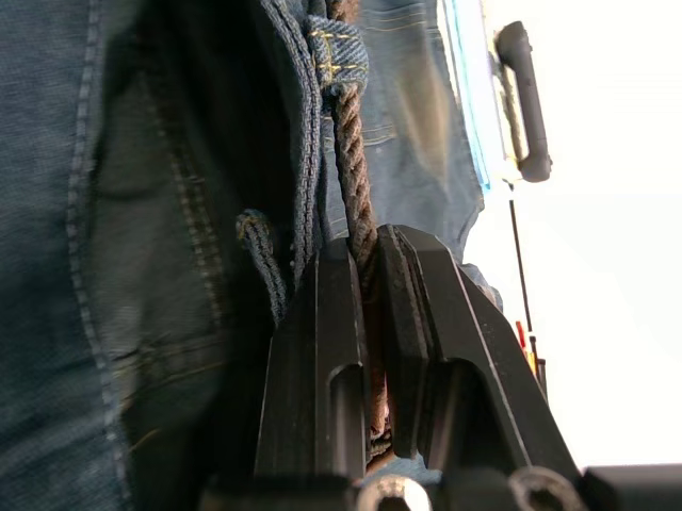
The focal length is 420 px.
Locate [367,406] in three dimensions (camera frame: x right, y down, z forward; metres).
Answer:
(0.004, 0.024, 0.063)

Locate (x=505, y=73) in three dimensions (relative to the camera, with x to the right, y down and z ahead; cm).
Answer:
(23.3, -24.5, 58.2)

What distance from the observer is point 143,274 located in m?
0.115

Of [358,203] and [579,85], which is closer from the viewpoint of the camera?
[358,203]

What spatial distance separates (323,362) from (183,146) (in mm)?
93

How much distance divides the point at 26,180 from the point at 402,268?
0.091m

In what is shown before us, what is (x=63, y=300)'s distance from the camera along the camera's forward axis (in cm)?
9.8

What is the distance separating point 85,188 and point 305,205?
0.064 meters

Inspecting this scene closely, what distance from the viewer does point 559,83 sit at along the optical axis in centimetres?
64.5

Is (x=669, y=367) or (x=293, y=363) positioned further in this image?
(x=669, y=367)

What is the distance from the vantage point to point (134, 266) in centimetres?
11.4

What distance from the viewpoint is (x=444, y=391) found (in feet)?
0.198

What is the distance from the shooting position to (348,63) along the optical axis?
93 millimetres

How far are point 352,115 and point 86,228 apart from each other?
2.92 inches

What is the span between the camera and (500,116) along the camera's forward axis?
0.535 meters

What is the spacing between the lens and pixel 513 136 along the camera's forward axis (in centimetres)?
57.0

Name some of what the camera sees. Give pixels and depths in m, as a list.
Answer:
- braided belt (357,203): 0.086 m

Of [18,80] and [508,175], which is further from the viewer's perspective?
[508,175]
